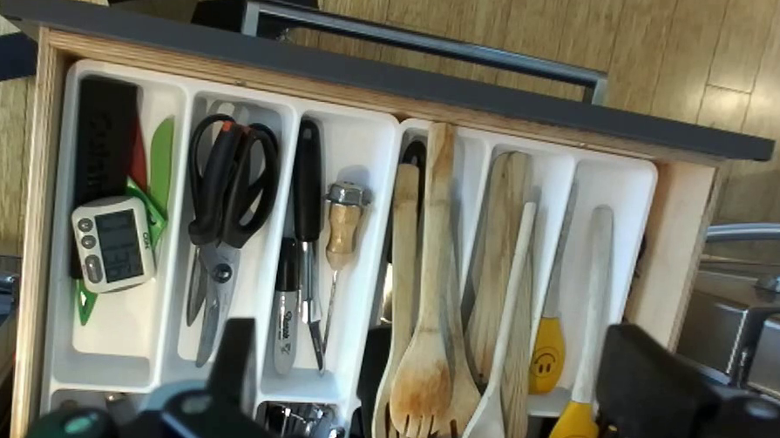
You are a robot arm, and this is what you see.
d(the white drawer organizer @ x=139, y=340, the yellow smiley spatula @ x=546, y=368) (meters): 0.43
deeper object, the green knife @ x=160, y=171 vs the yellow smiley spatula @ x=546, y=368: yellow smiley spatula
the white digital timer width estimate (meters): 0.06
